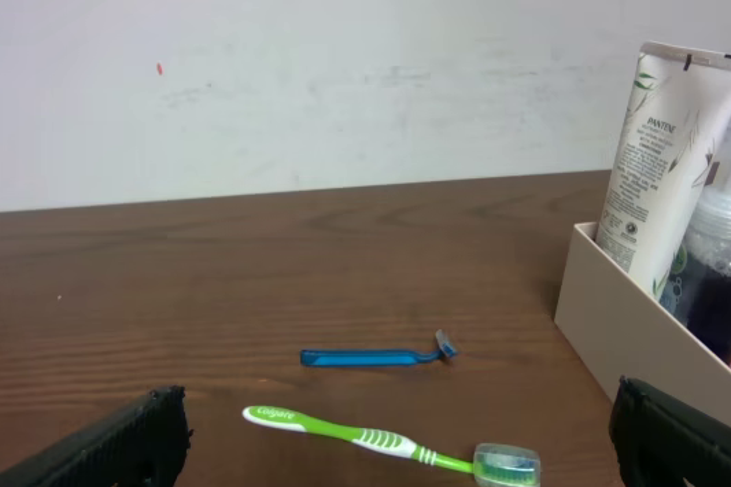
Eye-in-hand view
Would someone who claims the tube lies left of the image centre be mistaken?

Yes.

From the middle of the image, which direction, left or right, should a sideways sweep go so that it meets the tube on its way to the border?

Right.

